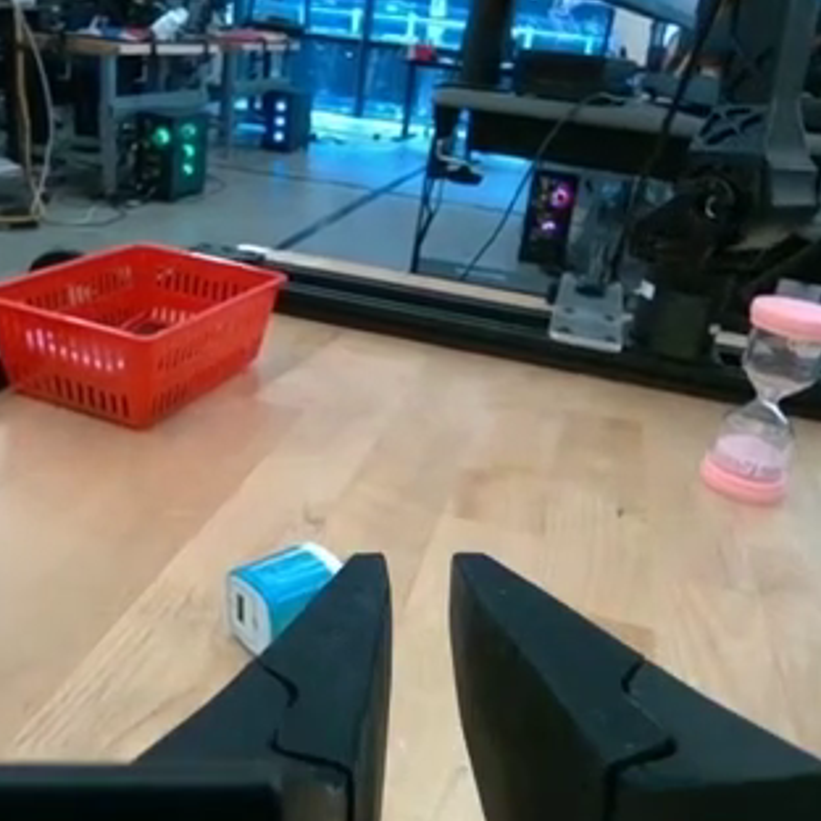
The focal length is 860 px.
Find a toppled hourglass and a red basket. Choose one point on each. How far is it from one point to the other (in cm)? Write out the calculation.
Toppled hourglass: pixel (796, 327), depth ≈ 40.4 cm
Red basket: pixel (101, 361), depth ≈ 42.4 cm
Difference across the image ≈ 33.6 cm
Depth difference = 42.4 − 40.4 = 2.0 cm
Total distance = √(difference across the image² + depth difference²) = √(33.6² + 2.0²) = 33.7 cm
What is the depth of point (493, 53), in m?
0.99
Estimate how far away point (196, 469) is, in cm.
40.9
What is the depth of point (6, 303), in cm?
43.4
